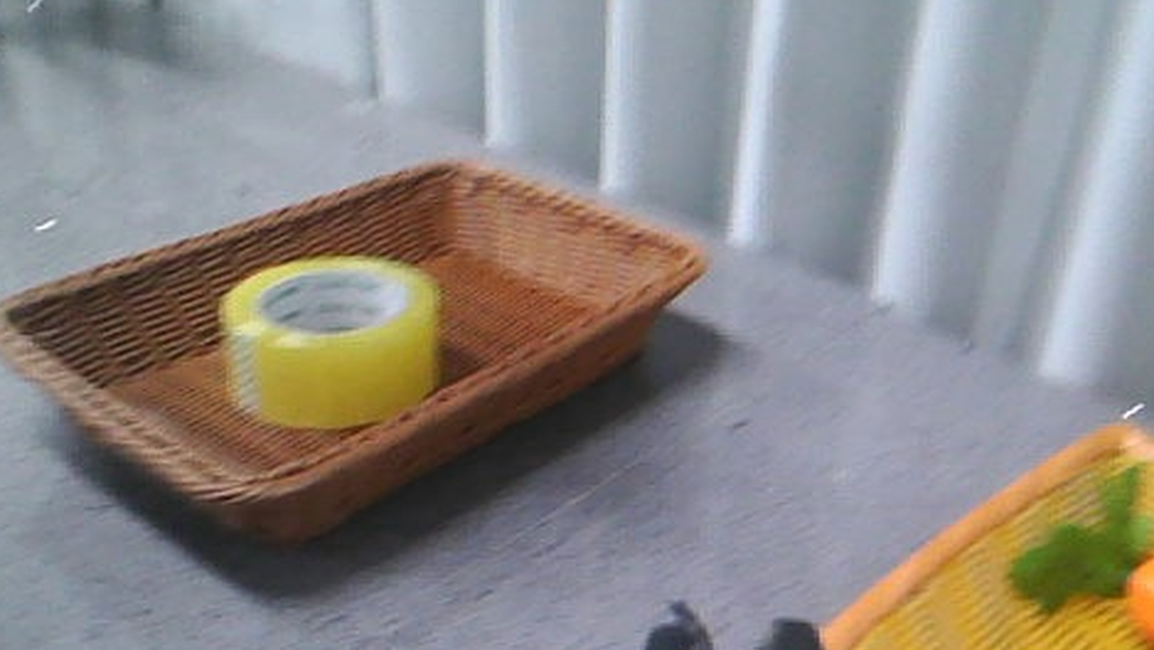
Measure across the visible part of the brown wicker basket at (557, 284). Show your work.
True span: about 34.2 cm
Opposite edges: (95, 436), (697, 248)
Span in pixels = sqrt((697 - 95)^2 + (436 - 248)^2) = 631 px
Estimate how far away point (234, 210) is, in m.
0.890
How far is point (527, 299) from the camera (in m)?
0.782
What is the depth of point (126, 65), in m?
1.145
